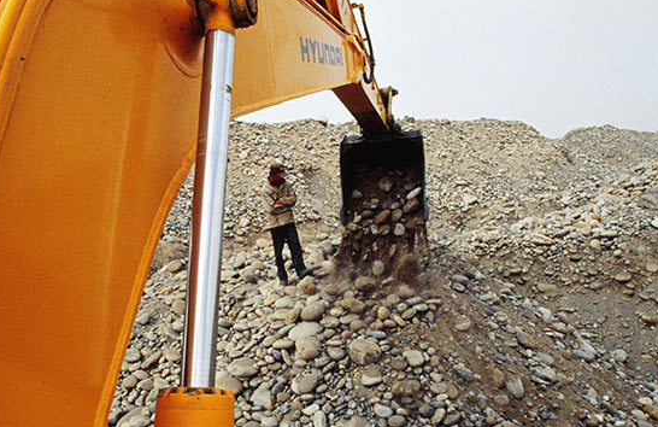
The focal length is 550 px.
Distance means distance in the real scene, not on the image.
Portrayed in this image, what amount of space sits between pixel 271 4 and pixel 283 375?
2.60 m

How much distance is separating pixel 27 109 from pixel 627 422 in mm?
4501

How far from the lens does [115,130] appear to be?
143 centimetres

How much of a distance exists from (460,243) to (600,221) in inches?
66.9

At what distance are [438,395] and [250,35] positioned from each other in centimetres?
265

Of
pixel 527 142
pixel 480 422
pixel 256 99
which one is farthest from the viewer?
pixel 527 142

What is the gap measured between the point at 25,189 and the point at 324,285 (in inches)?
158

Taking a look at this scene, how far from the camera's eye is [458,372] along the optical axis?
3931mm

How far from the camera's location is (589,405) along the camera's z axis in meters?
4.11

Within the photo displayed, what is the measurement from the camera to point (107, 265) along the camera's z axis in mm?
1343

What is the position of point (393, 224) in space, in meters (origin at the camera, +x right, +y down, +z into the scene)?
(0.60, 0.12, 5.21)

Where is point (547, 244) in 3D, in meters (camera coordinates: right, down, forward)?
(2.67, 0.39, 6.78)

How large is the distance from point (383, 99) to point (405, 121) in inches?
415

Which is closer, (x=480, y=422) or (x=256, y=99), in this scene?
(x=256, y=99)

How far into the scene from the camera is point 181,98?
1.68m

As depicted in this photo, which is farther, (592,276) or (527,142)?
(527,142)

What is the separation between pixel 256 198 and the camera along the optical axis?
9.75 m

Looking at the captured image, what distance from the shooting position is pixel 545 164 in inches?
588

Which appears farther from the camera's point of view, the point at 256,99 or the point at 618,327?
the point at 618,327

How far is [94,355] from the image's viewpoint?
126 centimetres

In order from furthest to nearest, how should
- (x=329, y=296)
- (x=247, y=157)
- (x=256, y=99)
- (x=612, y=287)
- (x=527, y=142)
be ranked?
(x=527, y=142)
(x=247, y=157)
(x=612, y=287)
(x=329, y=296)
(x=256, y=99)

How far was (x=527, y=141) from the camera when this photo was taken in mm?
16511

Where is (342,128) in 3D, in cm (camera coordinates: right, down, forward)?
(35, -214, 1437)
